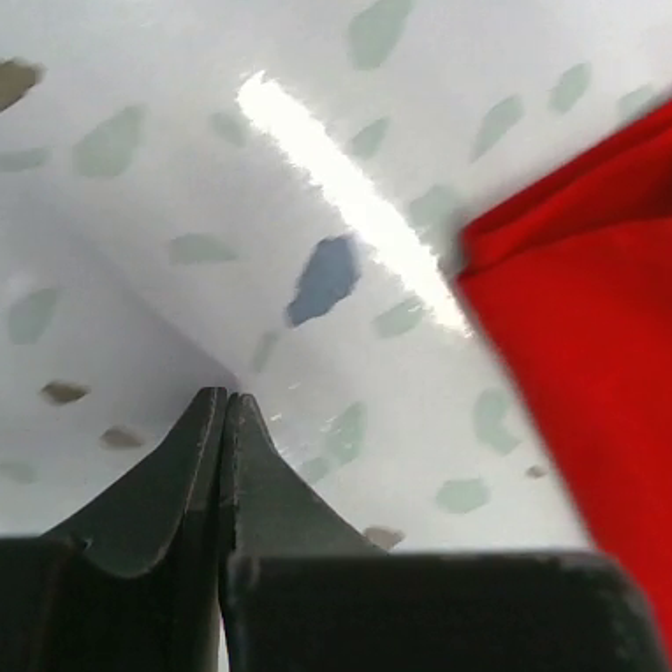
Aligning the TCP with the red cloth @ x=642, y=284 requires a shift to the right.
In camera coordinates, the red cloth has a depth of 15.7 cm.
